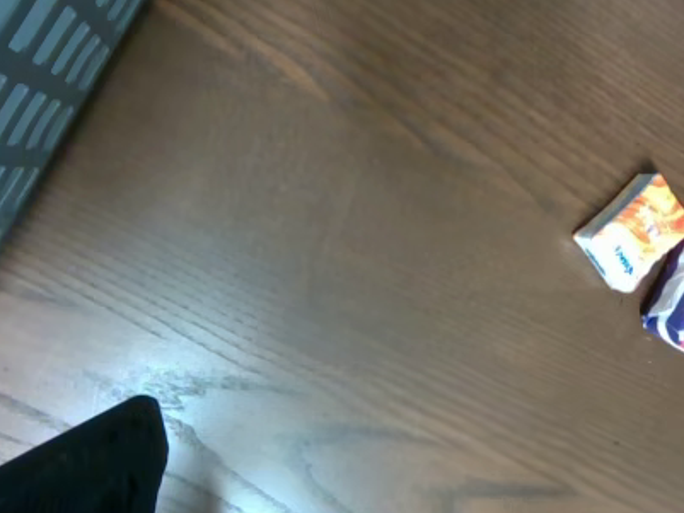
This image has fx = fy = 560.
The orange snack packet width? The orange snack packet: about 0.051 m.
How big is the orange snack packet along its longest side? Looks like 0.073 m.
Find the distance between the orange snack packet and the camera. I'd say 0.383 m.
